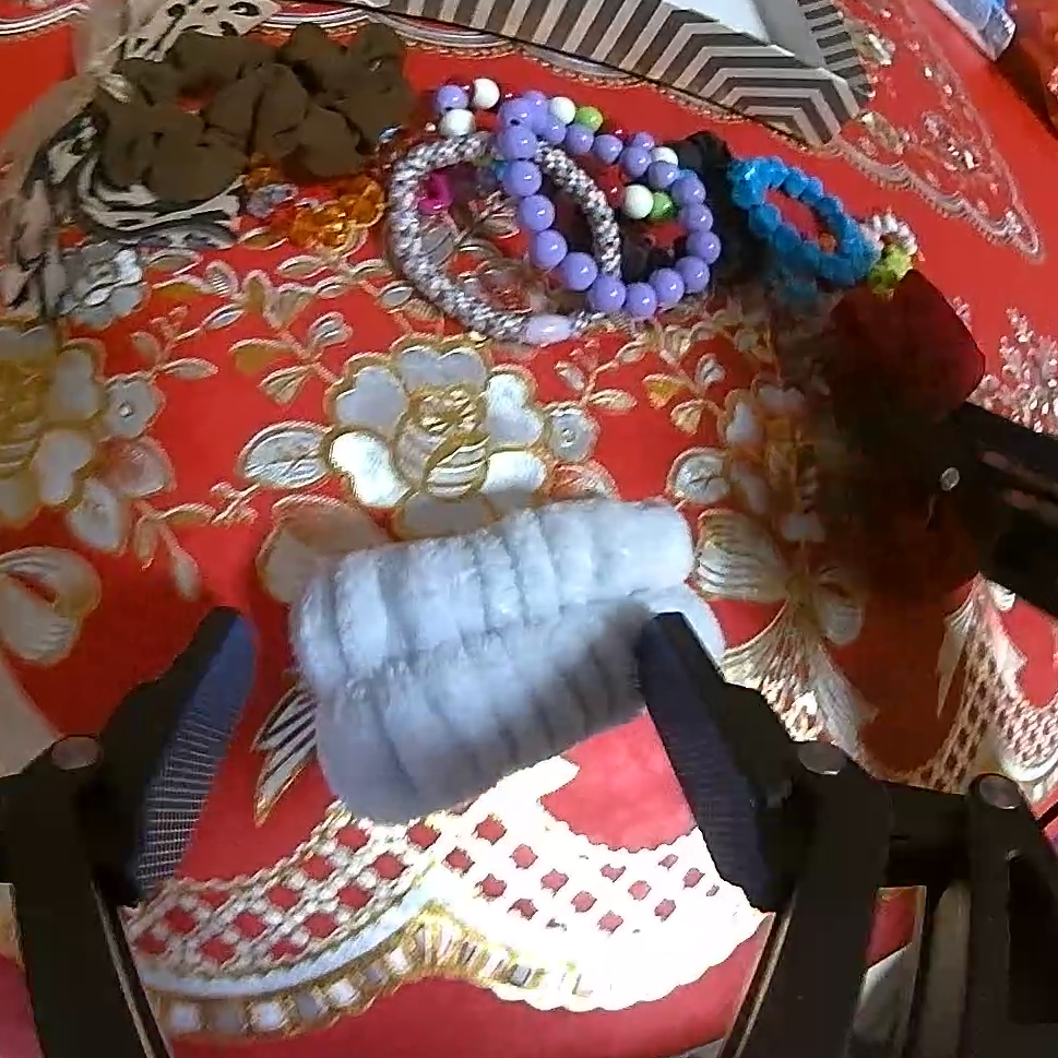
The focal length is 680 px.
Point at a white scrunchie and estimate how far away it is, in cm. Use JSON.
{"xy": [462, 660], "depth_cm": 10.8}
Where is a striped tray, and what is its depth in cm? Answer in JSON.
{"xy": [795, 78], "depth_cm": 19.0}
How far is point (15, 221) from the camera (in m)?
0.111
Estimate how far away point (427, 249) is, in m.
0.167
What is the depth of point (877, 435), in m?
0.177
